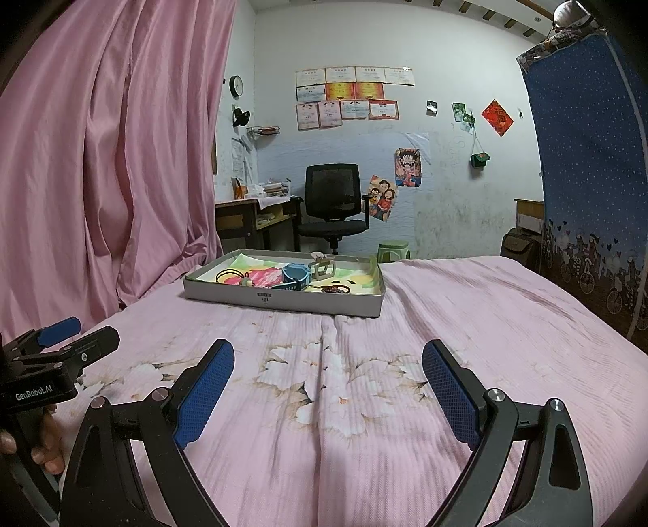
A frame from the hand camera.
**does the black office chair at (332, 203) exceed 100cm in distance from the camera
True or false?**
True.

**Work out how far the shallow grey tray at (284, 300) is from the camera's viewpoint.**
37cm.

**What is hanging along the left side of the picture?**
It is a pink curtain.

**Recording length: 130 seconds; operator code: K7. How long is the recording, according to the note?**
The recording is 130 seconds long.

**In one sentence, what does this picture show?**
It shows a bedroom seen past dark gripper jaws with blue pads, with a tray of small items on a pink bed and a desk and chair against the far wall.

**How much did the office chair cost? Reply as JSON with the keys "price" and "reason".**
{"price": null, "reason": "The photo can't show what the chair cost."}

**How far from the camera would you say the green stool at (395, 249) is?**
197cm.

